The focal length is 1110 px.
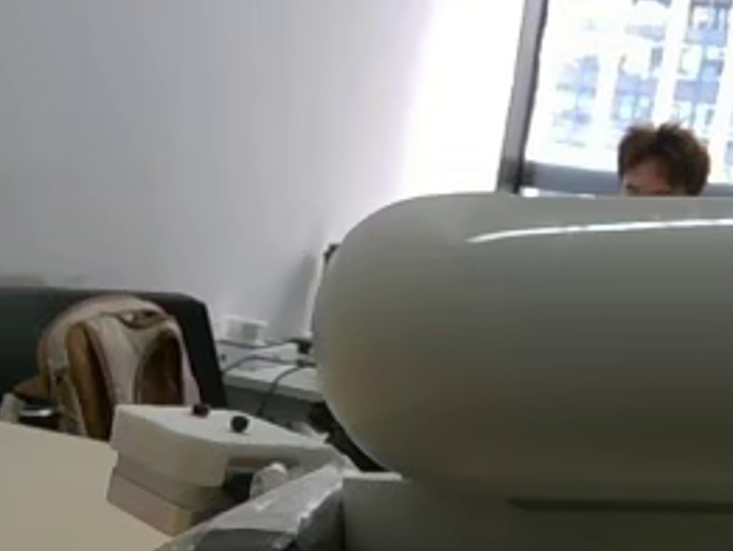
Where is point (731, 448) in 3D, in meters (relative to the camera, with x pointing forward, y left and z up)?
(0.074, -0.025, -0.012)

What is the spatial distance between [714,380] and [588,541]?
0.060 feet

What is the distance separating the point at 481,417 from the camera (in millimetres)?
77

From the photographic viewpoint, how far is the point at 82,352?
1108mm

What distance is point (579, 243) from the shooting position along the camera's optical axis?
0.077 metres

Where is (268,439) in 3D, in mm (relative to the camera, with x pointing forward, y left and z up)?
(303, 27, -45)

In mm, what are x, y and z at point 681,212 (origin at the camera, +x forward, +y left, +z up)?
(78, -22, 5)

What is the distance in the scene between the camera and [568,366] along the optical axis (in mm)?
75

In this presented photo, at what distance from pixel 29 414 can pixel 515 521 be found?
1.065 metres

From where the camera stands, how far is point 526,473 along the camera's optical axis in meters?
0.079

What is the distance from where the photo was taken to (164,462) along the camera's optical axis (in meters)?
0.303

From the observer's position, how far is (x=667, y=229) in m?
0.077

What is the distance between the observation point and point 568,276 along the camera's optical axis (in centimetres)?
7.6

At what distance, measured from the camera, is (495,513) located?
0.085m
